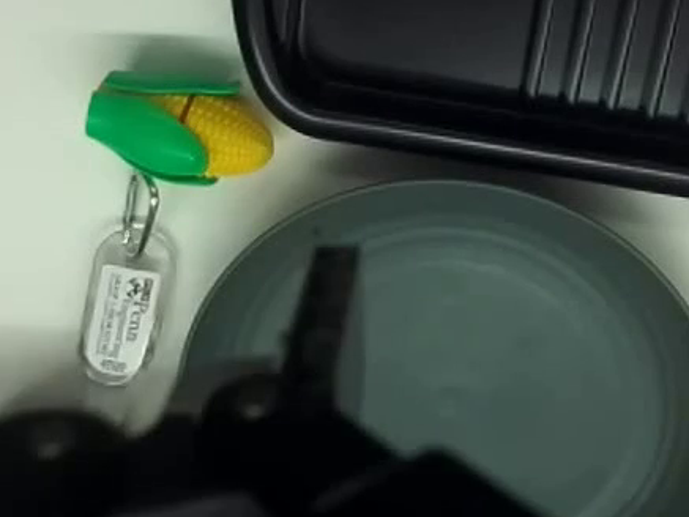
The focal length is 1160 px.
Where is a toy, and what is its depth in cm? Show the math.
Pixel: (178, 123)
Edge pixels: (87, 121), (271, 139)
Size in pixels = √((271 − 87)² + (139 − 121)²) = 185 px
True size ≈ 7.7 cm
Distance = focal length × true size / size in pixels = 1160 × 7.7 / 185 = 48.3 cm
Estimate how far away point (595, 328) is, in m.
0.540
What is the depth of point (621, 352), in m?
0.541
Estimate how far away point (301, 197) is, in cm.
53.3
